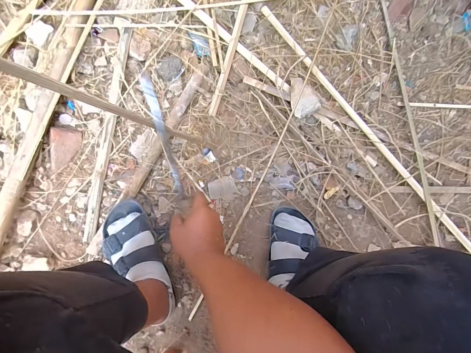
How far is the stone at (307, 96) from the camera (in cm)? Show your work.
Opposite edges: (300, 77), (300, 118)
Actual size ≈ 9.5 cm
Apparent size = 118 - 77 = 41 px
Focal length ≈ 270 px
Distance = focal length · actual size / apparent size = 270 · 9.5 / 41 = 62.6 cm
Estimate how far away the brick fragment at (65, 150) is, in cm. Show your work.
Opposite edges: (54, 126), (54, 173)
Actual size ≈ 10.7 cm
Apparent size = 173 - 126 = 47 px
Distance = focal length · actual size / apparent size = 270 · 10.7 / 47 = 61.5 cm
